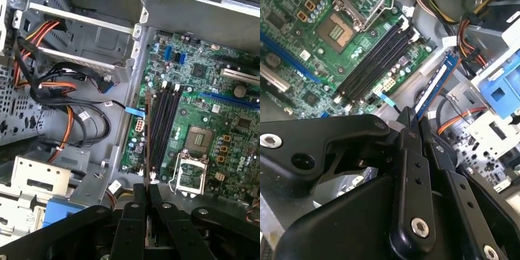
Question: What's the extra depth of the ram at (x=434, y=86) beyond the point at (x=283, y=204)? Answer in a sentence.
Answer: The depth of the ram at (x=434, y=86) minus the depth of the point at (x=283, y=204) comes out to 3.2 inches.

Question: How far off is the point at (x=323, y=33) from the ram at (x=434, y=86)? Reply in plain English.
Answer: Straight-line distance, the ram at (x=434, y=86) to the point at (x=323, y=33): 9.5 inches.

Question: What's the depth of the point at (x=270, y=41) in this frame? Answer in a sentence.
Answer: In this image, the depth of the point at (x=270, y=41) is roughly 12.8 inches.

